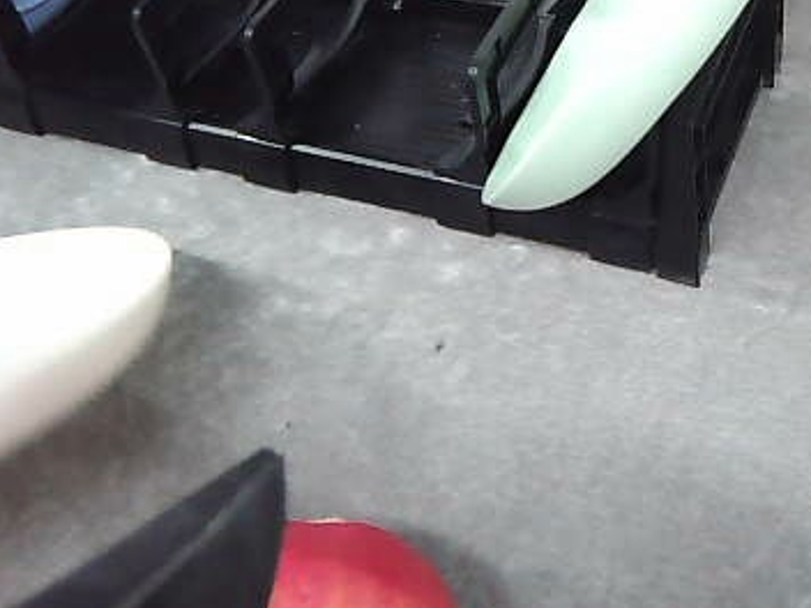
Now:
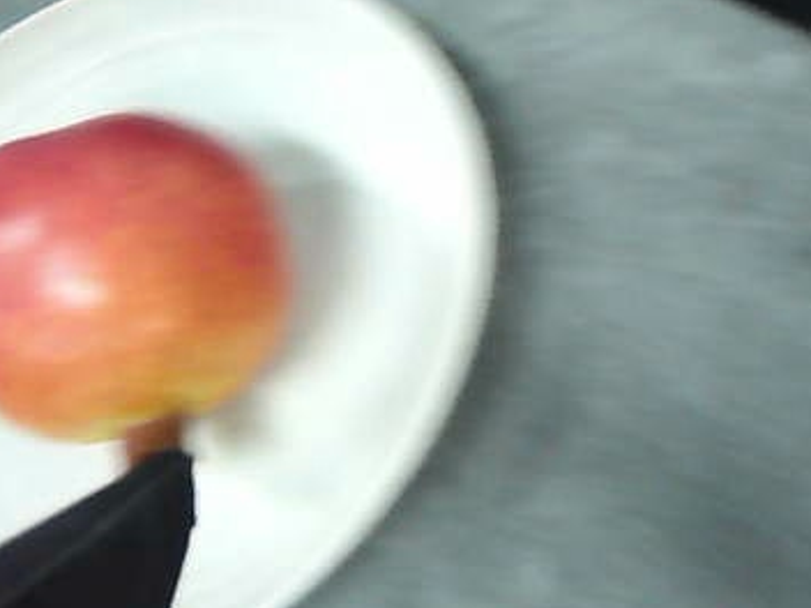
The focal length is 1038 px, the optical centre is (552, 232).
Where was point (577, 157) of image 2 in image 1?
[250, 322]
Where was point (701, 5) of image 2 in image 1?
[332, 209]
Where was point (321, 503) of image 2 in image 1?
hidden
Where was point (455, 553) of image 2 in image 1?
out of view
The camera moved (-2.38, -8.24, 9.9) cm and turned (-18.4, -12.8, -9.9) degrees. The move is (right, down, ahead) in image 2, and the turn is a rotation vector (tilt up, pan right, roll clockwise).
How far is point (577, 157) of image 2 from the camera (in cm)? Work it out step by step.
Same point in image 1: (250, 322)
Lens distortion: small
Without the rotation = (250, 322) rotated by (18.4, 12.8, 9.9) degrees = (504, -46)
Parallax in y = -46 - 157 = -203 px
Pixels from centre = -46 - 232 = -278 px
Depth = (focal length * move down - pixels from centre * move ahead) / parallax = (1038 * (-8.24) - (-278) * 9.9) / (-203) = (-8553.12 - (-2752.2)) / (-203) = -5800.92 / (-203) = 28.6 cm
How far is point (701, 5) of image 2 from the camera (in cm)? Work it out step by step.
Same point in image 1: (332, 209)
Lens distortion: small
Without the rotation = (332, 209) rotated by (18.4, 12.8, 9.9) degrees = (599, -154)
Parallax in y = -154 - 5 = -159 px
Pixels from centre = -154 - 232 = -386 px
Depth = (focal length * move down - pixels from centre * move ahead) / parallax = (1038 * (-8.24) - (-386) * 9.9) / (-159) = (-8553.12 - (-3821.4)) / (-159) = -4731.72 / (-159) = 29.8 cm
